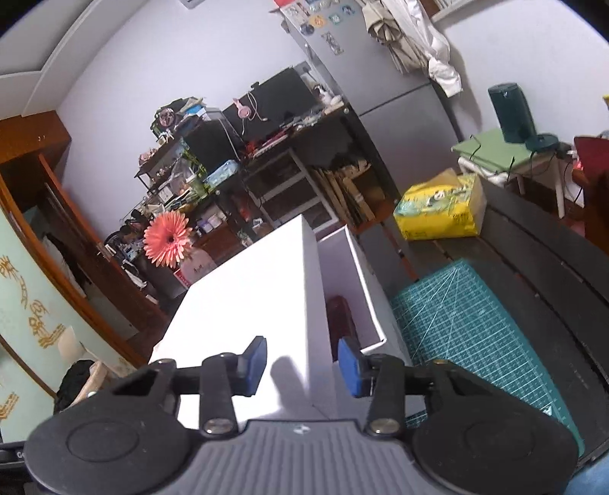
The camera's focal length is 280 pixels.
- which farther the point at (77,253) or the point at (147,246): the point at (77,253)
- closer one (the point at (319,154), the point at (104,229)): the point at (319,154)
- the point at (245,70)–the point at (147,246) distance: 1.86 metres
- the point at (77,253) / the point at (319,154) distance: 2.66 metres
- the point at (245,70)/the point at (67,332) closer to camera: the point at (67,332)
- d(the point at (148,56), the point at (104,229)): 1.71 metres
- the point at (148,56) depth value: 1.51 metres
